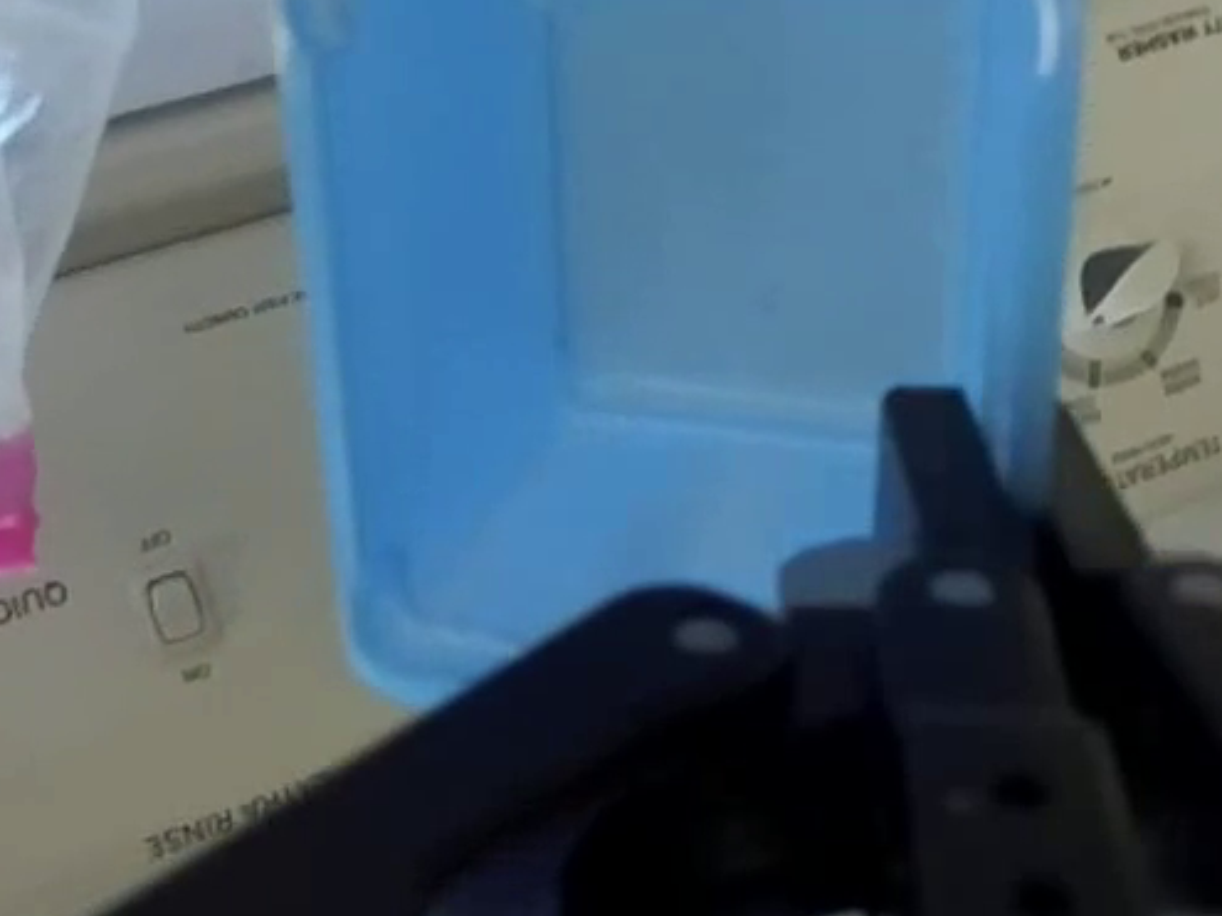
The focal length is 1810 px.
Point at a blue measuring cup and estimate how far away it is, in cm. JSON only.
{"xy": [652, 188], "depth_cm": 19.9}
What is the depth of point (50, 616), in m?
0.421
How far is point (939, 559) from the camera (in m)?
0.131
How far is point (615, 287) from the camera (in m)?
0.207
